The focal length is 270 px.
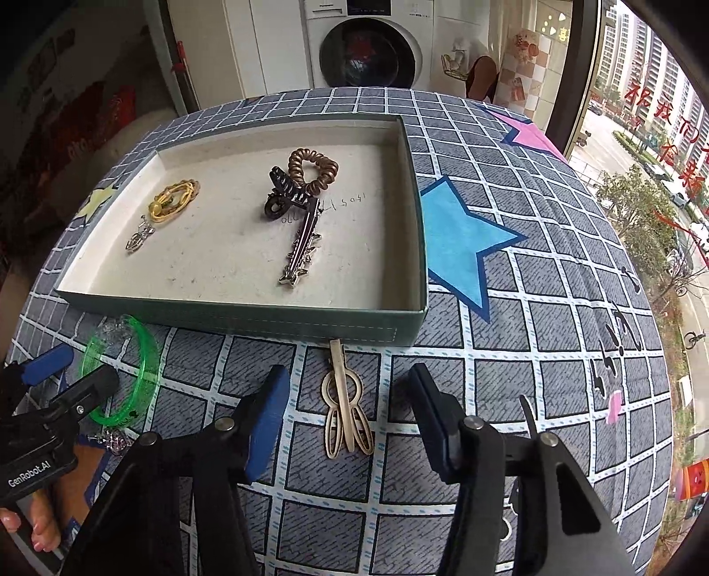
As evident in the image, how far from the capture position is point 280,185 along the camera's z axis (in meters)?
0.161

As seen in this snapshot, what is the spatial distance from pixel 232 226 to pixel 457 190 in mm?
179

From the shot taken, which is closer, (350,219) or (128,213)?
(350,219)

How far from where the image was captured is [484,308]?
0.142m

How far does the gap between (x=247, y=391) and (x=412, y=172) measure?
159 mm

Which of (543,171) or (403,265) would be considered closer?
(403,265)

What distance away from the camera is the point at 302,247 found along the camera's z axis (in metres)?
0.158

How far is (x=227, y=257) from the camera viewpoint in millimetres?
167

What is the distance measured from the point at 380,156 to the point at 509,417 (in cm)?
22.7

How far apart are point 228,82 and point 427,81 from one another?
933 mm

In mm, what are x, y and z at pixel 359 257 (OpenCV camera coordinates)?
(7, -27, 161)

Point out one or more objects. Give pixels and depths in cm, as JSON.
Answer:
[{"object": "silver star clip", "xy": [301, 253], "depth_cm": 15.6}, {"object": "tray", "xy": [310, 323], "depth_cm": 11.7}, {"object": "beige metal hair clip", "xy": [344, 408], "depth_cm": 11.8}]

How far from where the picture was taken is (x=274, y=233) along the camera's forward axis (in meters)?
0.175

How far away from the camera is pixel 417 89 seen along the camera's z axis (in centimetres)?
104.6

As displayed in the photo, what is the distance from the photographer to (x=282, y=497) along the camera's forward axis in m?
0.099

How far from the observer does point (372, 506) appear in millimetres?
95

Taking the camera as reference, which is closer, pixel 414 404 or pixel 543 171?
pixel 414 404

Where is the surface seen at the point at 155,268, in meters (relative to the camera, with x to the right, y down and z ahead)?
(-0.146, -0.026, 0.170)
